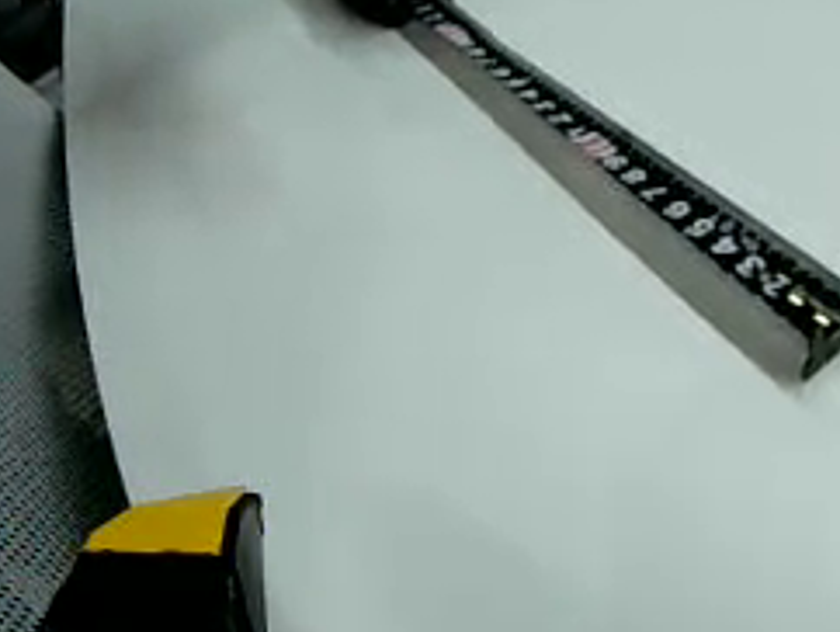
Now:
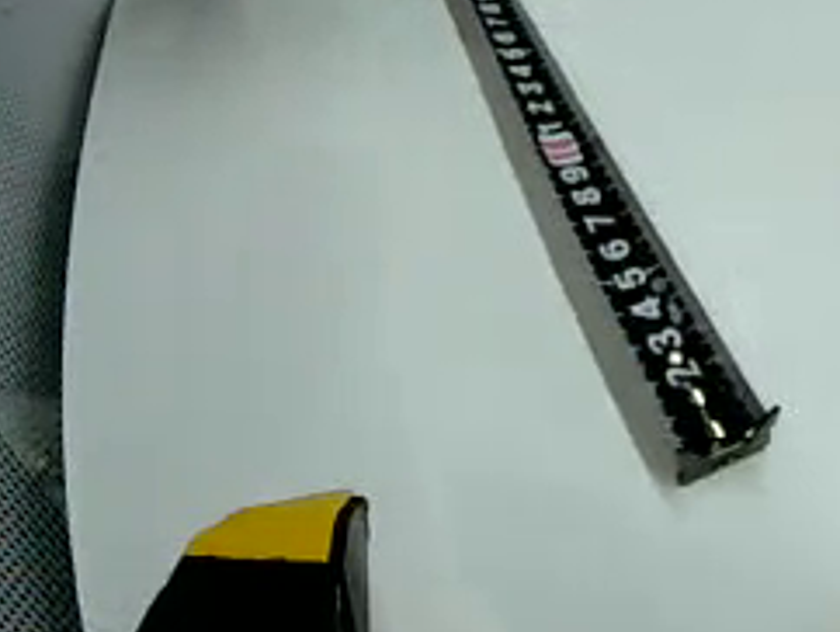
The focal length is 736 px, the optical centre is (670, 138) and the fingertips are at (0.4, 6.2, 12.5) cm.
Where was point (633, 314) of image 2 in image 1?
[716, 252]
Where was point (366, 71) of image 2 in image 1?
[359, 132]
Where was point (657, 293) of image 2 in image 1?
[728, 233]
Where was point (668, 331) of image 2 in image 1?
[751, 260]
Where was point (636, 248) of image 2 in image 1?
[695, 204]
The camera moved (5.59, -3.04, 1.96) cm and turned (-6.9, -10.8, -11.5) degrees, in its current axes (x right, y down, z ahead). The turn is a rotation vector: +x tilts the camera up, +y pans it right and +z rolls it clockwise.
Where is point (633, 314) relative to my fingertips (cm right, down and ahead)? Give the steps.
Match in image 1: (716, 252)
Lens distortion: small
Corrected for the turn = (716, 252) rotated by (6.9, 10.8, 11.5) degrees = (841, 186)
Shift in x = 841 − 633 = 208 px
Pixels from centre = 841 − 670 = 171 px
Depth = (focal length × move right − pixels from centre × move ahead) ÷ shift = (736 × 5.59 − 171 × 1.96) ÷ 208 = (4114.24 − 335.16) ÷ 208 = 3779.08 ÷ 208 = 18.2 cm
Right of the camera = (x − centre x) × depth ÷ focal length = (633 − 670) × 18.2 ÷ 736 = -0.9 cm
Down from the camera = (y − centre y) × depth ÷ focal length = (314 − 138) × 18.2 ÷ 736 = 4.4 cm
From the fingertips = (right, down, depth) − fingertips = (-0.9, 4.4, 18.2) − (0.4, 6.2, 12.5) = (-1.3, -1.8, 5.7) cm
Between the fingers? no
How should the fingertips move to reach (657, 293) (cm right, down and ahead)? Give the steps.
Match in image 1: (728, 233)
Lens distortion: small
Corrected for the turn = (728, 233) rotated by (6.9, 10.8, 11.5) degrees = (857, 170)
Shift in x = 857 − 657 = 200 px
Pixels from centre = 857 − 670 = 187 px
Depth = (focal length × move right − pixels from centre × move ahead) ÷ shift = (736 × 5.59 − 187 × 1.96) ÷ 200 = (4114.24 − 366.52) ÷ 200 = 3747.72 ÷ 200 = 18.7 cm
Right of the camera = (x − centre x) × depth ÷ focal length = (657 − 670) × 18.7 ÷ 736 = -0.3 cm
Down from the camera = (y − centre y) × depth ÷ focal length = (293 − 138) × 18.7 ÷ 736 = 3.9 cm
From the fingertips = (right, down, depth) − fingertips = (-0.3, 3.9, 18.7) − (0.4, 6.2, 12.5) = (-0.7, -2.3, 6.2) cm
Between the fingers? no
